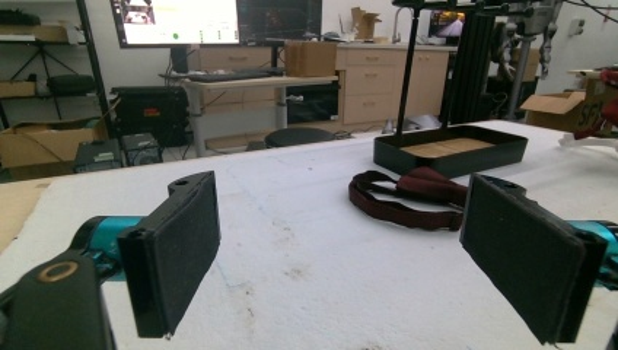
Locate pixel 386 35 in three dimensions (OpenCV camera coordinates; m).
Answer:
(0.784, -1.405, 3.183)

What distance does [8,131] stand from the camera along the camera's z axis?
1.91 m

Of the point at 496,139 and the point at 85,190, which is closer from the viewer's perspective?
the point at 85,190

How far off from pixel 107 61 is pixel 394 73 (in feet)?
8.31

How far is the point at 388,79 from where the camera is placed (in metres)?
3.09

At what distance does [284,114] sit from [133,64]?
1.51 m

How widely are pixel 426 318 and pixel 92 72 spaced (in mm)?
3045

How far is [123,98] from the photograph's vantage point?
2.39 meters

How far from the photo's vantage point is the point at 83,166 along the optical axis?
123.5cm

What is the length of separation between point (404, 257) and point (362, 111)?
2989mm

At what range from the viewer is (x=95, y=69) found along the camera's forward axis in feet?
7.34

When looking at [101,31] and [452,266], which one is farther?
[101,31]

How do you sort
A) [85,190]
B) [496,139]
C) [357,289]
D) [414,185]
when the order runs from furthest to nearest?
[496,139] → [85,190] → [414,185] → [357,289]

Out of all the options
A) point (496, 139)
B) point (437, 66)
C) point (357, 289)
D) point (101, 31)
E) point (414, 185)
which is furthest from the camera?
point (437, 66)

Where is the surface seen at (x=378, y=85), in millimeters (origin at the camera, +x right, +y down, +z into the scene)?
(669, -870, 3070)

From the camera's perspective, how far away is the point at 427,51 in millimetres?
3010

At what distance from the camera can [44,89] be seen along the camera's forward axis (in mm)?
2341

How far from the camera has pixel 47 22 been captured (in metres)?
2.29

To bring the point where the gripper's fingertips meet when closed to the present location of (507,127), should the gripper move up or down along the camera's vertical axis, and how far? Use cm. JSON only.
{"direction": "up", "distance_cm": 10.1}

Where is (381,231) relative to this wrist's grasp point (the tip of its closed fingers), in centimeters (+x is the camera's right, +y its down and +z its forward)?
(4.9, 3.8, 14.3)

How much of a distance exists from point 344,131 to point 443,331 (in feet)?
9.74

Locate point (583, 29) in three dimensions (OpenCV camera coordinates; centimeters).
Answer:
(286.1, -151.2, 328.0)

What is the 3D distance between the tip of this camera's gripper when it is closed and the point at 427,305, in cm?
11.2

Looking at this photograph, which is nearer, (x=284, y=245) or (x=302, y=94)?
(x=284, y=245)

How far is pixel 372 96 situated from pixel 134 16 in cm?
219.9

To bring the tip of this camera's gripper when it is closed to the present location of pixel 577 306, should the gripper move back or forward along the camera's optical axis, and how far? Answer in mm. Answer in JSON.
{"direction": "back", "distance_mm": 51}

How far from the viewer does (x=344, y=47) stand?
2767mm
